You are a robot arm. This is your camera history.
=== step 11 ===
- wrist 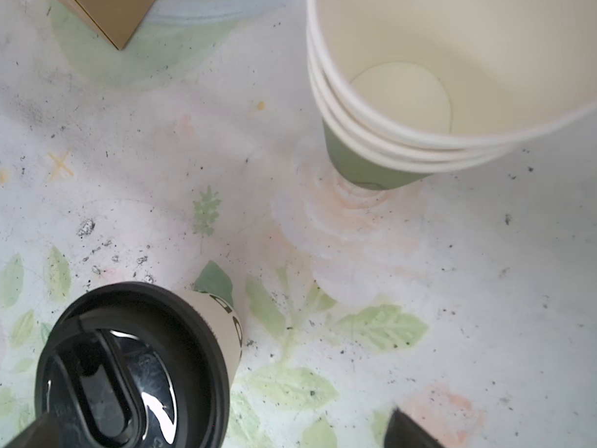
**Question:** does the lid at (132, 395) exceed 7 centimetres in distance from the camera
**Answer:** yes

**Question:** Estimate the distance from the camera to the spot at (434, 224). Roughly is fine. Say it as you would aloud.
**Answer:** twenty-four centimetres

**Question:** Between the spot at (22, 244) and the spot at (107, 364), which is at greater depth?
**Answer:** the spot at (22, 244)

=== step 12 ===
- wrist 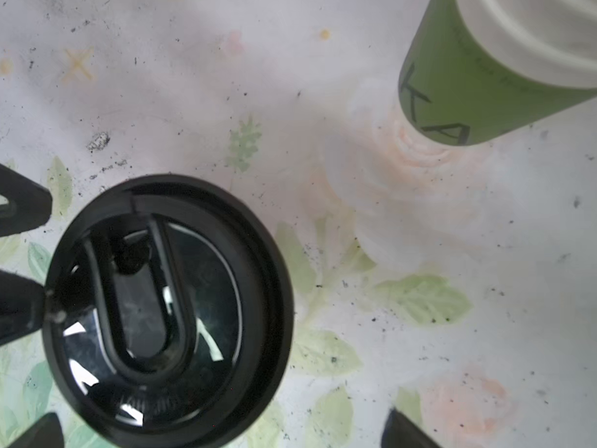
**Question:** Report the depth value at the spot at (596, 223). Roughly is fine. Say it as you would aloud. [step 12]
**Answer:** twenty-three centimetres

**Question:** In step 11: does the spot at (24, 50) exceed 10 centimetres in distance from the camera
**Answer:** yes

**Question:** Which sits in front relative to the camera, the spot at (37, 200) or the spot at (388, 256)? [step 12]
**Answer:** the spot at (37, 200)

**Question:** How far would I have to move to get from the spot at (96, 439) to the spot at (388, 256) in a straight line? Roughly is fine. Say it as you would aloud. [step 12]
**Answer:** twenty-three centimetres

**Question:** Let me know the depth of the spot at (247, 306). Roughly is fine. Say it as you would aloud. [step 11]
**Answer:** twenty-four centimetres

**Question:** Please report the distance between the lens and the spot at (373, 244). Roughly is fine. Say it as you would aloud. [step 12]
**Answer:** twenty-two centimetres

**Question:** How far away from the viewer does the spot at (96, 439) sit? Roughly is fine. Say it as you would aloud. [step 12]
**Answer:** twenty centimetres

